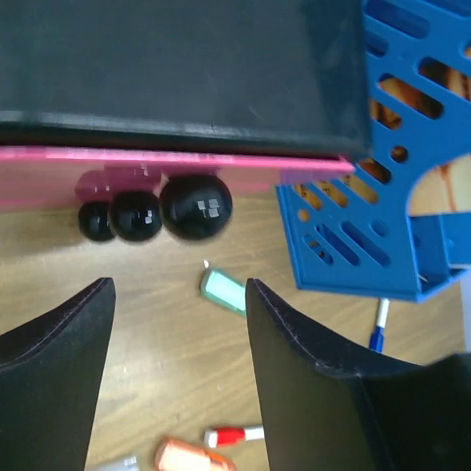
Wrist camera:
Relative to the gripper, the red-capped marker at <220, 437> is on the right.
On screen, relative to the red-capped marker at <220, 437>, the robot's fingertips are higher.
